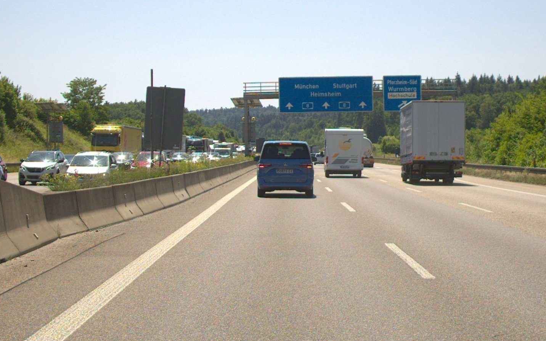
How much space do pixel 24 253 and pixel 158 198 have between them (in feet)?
45.6

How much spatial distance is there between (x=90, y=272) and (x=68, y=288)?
180 centimetres

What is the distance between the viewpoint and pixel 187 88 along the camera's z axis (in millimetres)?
42783

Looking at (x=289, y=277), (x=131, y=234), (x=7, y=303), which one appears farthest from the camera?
(x=131, y=234)

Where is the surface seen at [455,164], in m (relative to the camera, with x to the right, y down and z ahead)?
(8.55, -0.26, 61.21)

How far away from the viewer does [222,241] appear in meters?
22.0

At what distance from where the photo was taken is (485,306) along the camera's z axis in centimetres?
1310

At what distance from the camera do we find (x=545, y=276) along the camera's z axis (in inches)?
645

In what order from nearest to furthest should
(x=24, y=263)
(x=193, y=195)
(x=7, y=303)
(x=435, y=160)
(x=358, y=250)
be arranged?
(x=7, y=303), (x=24, y=263), (x=358, y=250), (x=193, y=195), (x=435, y=160)

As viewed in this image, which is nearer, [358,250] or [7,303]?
[7,303]

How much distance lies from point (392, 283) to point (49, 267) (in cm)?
474

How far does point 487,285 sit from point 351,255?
169 inches

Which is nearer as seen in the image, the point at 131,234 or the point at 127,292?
the point at 127,292

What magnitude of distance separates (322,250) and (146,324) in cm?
874

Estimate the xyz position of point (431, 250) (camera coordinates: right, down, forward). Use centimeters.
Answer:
(246, 124, 2031)

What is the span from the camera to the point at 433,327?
11.5 meters

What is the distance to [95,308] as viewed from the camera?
12771 mm

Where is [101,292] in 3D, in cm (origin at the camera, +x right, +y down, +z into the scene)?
(-187, 132, 1426)

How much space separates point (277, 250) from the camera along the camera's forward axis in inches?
791

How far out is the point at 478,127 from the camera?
60.9 meters

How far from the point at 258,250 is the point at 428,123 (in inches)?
1644

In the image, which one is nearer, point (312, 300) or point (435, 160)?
point (312, 300)

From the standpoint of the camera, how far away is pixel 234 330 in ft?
37.1
